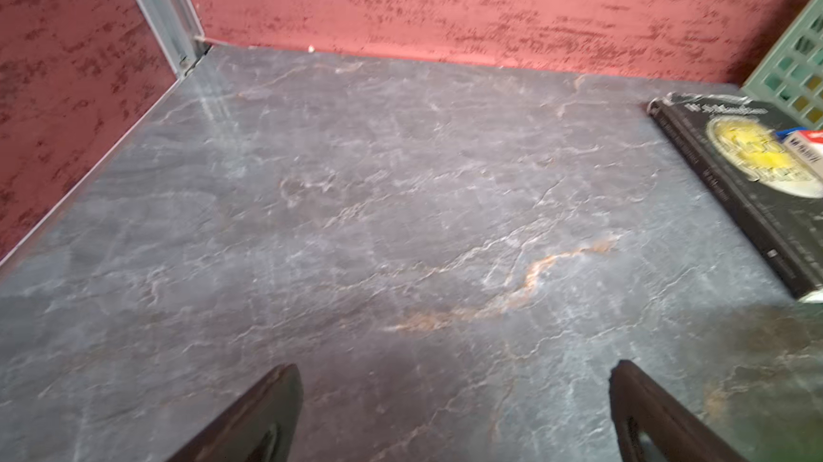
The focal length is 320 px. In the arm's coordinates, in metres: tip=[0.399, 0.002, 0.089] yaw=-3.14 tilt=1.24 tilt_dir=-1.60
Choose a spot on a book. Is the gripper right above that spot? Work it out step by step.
Book: at (813, 225)
Spot straight below the gripper: (435, 434)
Offset right in the image ~ 0.287 m
Offset up in the image ~ 0.129 m
Image right, in the arm's axes = (cos(yaw), sin(yaw)) = (cos(-3.14), sin(-3.14)) = (-1.000, -0.002)
Image up, in the arm's axes = (-sin(yaw), cos(yaw)) = (0.002, -1.000)
Move = offset right * image right + offset up * image up = 0.287 * (-1.000, -0.002) + 0.129 * (0.002, -1.000) = (-0.287, -0.130) m
Goal = tip + move = (0.399, 0.002) + (-0.287, -0.130) = (0.112, -0.128) m
Length of the move = sqrt((-0.287)**2 + (-0.130)**2) = 0.315 m
Lined up (within 0.02 m)? 0.315 >= 0.02, so no
